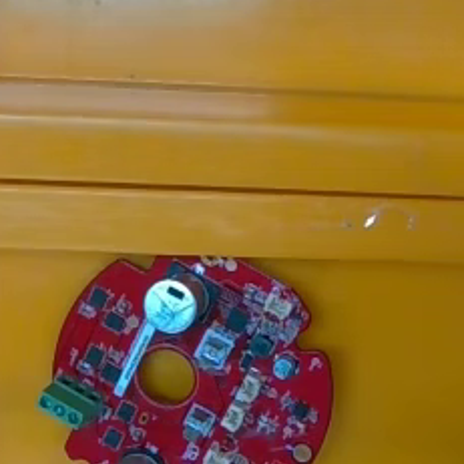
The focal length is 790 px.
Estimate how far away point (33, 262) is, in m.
0.249
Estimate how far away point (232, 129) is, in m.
0.177
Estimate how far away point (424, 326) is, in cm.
26.0
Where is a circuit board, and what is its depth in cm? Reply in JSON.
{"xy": [252, 414], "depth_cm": 25.4}
